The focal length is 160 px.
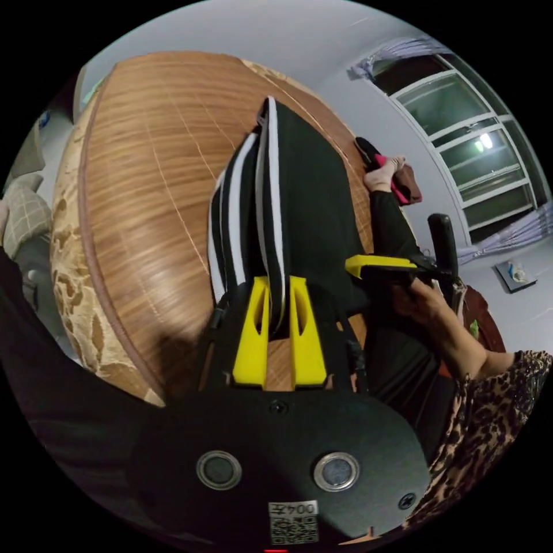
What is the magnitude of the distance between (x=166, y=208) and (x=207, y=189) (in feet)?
0.23

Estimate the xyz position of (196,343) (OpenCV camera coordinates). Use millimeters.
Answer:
(-93, 70, 164)

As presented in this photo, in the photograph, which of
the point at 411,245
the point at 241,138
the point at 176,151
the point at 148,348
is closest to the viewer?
the point at 148,348

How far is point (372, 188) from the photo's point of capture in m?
0.62

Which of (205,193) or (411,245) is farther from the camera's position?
(411,245)

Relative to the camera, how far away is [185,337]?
15.8 centimetres

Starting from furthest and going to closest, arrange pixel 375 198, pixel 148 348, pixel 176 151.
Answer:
pixel 375 198
pixel 176 151
pixel 148 348

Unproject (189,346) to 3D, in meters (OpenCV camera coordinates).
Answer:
(-0.099, 0.072, 0.158)

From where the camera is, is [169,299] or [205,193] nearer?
[169,299]

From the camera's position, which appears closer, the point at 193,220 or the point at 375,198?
the point at 193,220

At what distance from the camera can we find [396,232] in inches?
18.24

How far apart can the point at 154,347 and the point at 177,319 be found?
0.04m

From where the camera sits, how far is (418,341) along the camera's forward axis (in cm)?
29.4

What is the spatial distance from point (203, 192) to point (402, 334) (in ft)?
1.66

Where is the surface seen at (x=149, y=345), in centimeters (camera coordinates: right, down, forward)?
(-13.6, 6.7, 13.2)

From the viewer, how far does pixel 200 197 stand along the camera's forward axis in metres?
0.20

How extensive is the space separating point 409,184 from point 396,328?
31.70 inches

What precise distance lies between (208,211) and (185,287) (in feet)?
0.36

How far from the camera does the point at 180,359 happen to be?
0.488 feet

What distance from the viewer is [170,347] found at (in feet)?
0.48

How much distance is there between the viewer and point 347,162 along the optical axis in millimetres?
582

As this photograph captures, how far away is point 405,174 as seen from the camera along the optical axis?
605 millimetres
